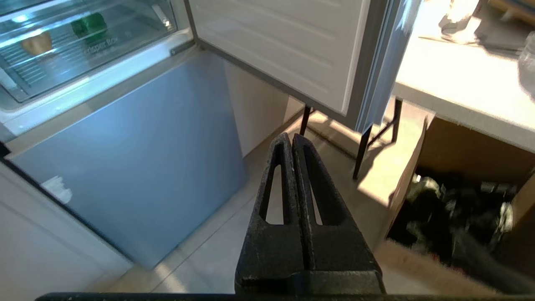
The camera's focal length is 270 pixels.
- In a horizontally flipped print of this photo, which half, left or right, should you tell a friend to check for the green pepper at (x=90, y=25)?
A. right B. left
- A
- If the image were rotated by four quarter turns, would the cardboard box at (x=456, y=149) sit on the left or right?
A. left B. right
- B
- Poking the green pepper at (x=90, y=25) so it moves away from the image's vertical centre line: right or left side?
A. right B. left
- A
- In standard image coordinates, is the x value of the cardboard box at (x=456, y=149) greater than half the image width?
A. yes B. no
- A
